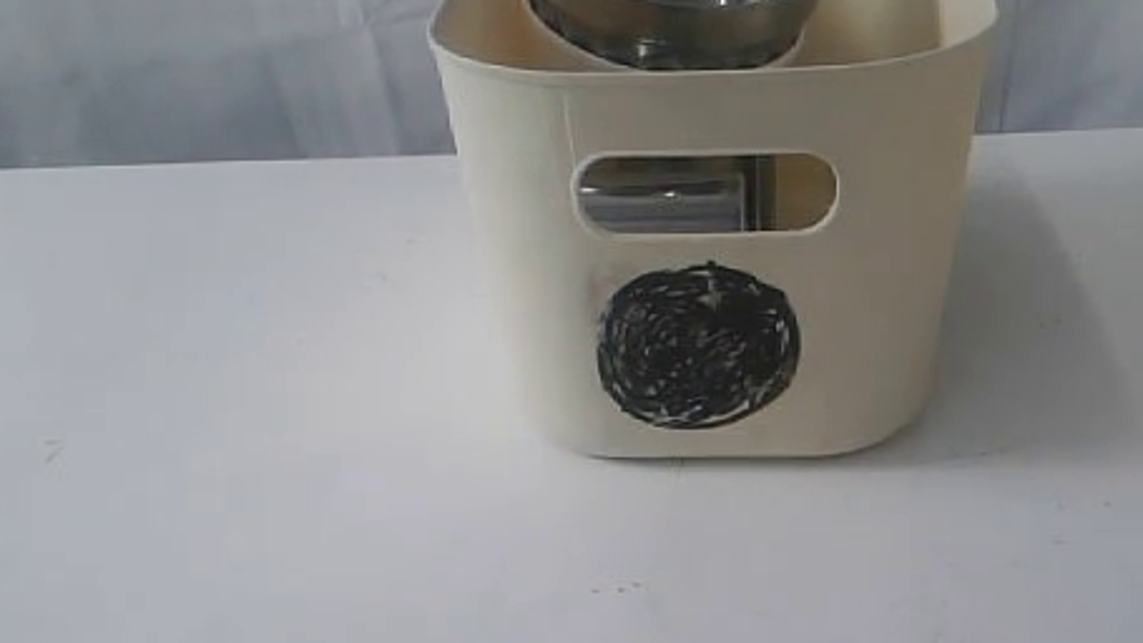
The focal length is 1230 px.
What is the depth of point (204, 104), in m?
0.749
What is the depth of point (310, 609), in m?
0.385
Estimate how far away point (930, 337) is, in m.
0.434
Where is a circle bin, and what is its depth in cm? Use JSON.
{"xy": [782, 337], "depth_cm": 40.4}
